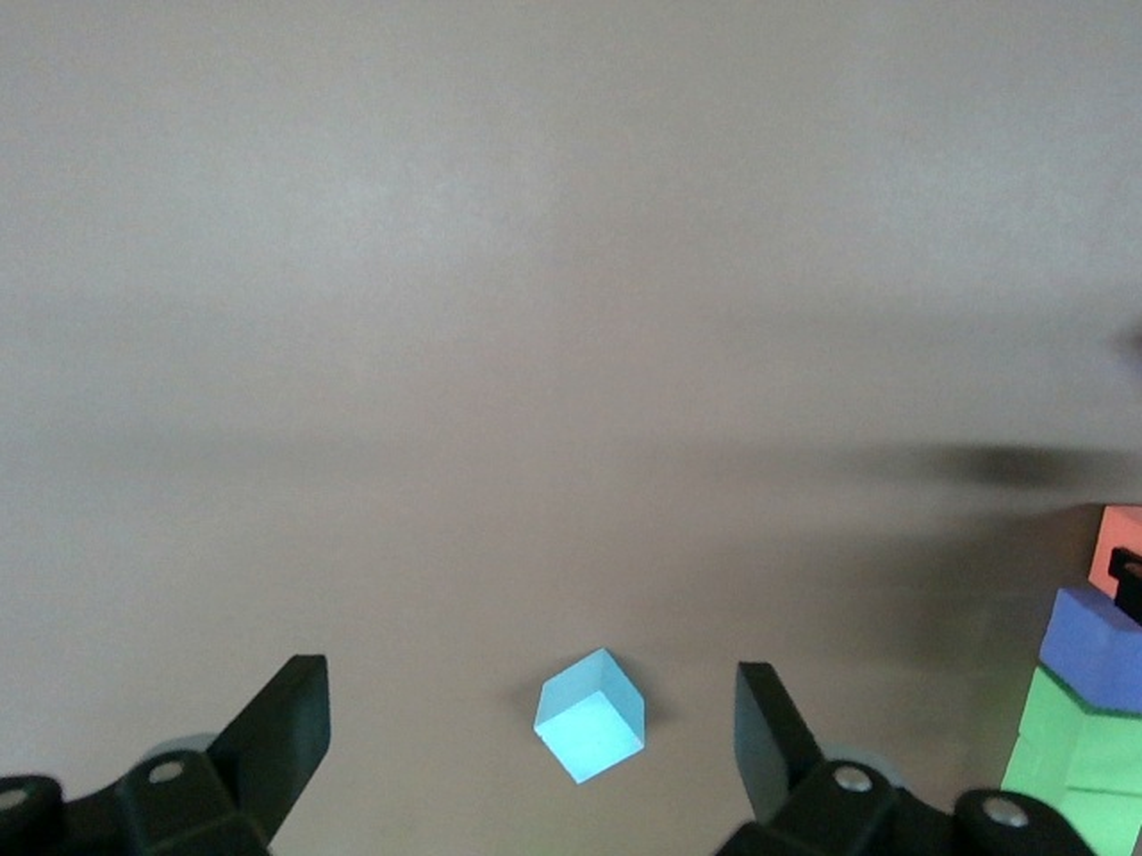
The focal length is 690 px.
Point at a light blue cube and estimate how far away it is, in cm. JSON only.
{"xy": [593, 712], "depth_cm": 50.8}
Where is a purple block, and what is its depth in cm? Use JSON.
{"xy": [1092, 642], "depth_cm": 47.9}
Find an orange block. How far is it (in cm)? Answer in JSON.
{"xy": [1116, 534], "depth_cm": 49.3}
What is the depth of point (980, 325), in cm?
47.7
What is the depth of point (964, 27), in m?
0.43
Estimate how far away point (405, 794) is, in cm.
61.0
